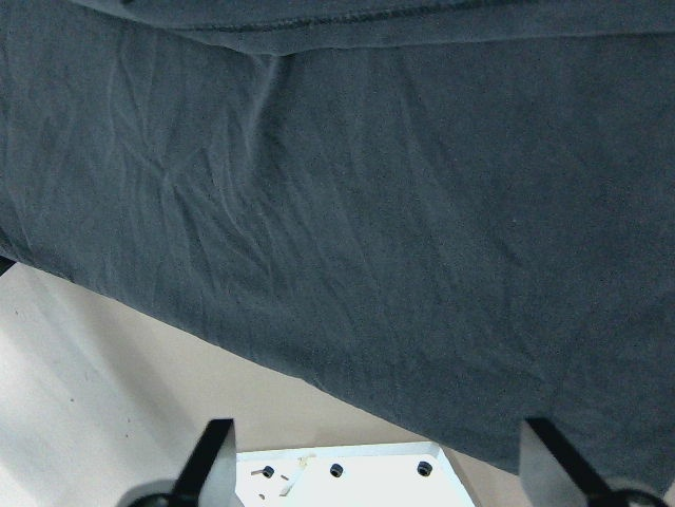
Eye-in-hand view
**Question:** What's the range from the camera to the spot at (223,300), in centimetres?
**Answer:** 37.4cm.

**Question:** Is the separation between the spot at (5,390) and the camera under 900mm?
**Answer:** Yes.

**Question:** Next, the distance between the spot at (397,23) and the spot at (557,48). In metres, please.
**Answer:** 0.073m.

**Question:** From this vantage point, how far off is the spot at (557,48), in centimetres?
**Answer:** 20.4cm.

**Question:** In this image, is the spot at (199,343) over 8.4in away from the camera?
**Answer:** Yes.

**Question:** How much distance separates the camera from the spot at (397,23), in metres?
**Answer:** 0.230m.

